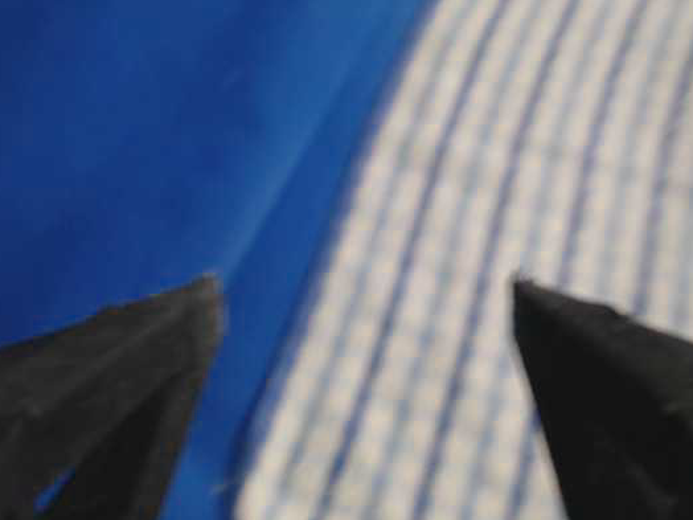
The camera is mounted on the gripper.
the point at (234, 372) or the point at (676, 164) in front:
The point at (234, 372)
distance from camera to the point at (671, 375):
10.5 centimeters
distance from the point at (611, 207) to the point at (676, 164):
3.5 centimeters
